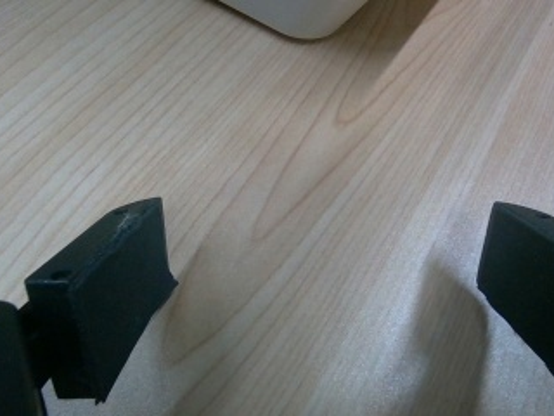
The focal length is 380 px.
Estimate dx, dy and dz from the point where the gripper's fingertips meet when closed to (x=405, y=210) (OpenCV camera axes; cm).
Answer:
(2.6, -0.7, 0.0)

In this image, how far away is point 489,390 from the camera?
9.1cm

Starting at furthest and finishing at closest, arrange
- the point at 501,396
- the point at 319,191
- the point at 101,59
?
the point at 101,59, the point at 319,191, the point at 501,396

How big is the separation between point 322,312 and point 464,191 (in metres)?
0.06

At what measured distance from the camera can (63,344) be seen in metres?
0.06

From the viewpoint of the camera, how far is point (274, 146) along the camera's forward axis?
12.5 cm

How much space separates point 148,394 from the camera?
0.306 feet

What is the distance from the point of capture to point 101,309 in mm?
68

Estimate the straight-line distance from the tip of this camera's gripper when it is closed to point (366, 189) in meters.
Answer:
0.02

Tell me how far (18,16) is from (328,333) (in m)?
0.17

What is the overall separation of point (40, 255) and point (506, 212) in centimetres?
12.2

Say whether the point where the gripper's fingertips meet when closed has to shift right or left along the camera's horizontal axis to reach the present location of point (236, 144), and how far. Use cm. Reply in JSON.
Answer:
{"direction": "left", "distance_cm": 2.7}

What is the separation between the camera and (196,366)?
9.6 cm

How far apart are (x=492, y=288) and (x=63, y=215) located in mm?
121

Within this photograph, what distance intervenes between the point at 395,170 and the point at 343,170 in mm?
17

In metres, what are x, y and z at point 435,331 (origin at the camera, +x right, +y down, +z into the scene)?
(0.042, 0.033, 0.097)

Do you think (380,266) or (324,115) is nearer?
(380,266)

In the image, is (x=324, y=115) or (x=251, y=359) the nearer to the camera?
(x=251, y=359)

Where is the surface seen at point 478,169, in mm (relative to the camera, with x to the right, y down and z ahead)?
(65, -13, 119)

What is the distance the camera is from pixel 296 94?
135 mm

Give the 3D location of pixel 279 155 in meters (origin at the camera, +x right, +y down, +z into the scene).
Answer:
(0.001, -0.017, 0.123)

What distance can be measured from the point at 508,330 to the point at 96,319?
0.10m

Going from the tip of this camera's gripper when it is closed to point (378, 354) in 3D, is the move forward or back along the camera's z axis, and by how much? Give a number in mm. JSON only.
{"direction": "back", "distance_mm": 18}

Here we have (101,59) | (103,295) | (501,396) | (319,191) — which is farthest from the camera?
(101,59)

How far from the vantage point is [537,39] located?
14.5 centimetres

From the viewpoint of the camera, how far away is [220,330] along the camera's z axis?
100 mm
